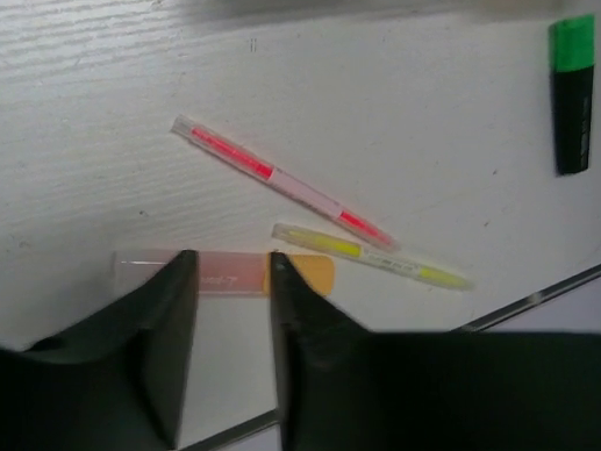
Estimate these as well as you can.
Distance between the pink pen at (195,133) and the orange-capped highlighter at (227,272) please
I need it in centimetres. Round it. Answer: 7
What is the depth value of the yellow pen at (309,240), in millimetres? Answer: 252
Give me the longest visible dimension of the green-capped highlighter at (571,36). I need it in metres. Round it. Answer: 0.10
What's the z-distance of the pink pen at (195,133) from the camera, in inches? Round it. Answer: 9
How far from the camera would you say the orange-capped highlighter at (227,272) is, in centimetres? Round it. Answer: 23
